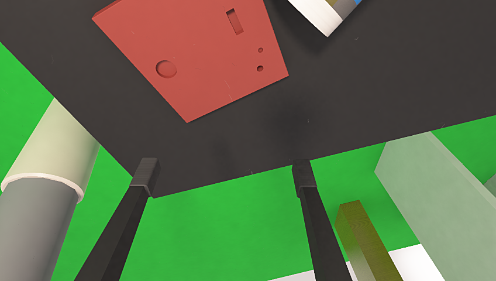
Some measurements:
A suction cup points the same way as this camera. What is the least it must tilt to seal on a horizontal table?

48°

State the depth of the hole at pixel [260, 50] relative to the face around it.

0.003 metres

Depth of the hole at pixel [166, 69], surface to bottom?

0.005 metres

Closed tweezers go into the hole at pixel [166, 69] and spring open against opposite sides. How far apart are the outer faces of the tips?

0.019 metres

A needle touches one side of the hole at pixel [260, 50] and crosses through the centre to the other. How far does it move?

0.005 metres

